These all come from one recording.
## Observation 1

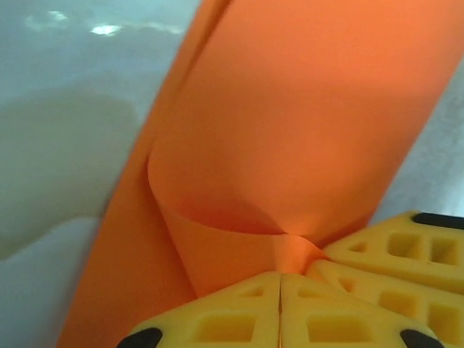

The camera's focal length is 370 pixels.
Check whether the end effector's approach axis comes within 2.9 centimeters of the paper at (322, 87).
no
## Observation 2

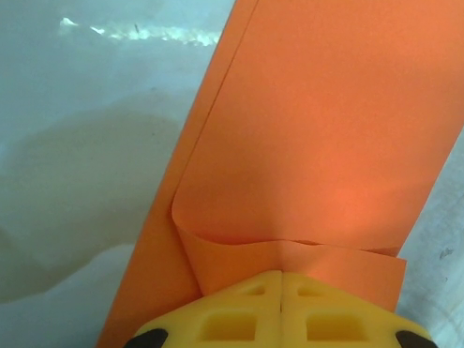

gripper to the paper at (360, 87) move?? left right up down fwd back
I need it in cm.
1.9 centimeters right, 4.8 centimeters up and 1.7 centimeters forward
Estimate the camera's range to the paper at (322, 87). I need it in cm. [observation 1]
9.6 centimeters
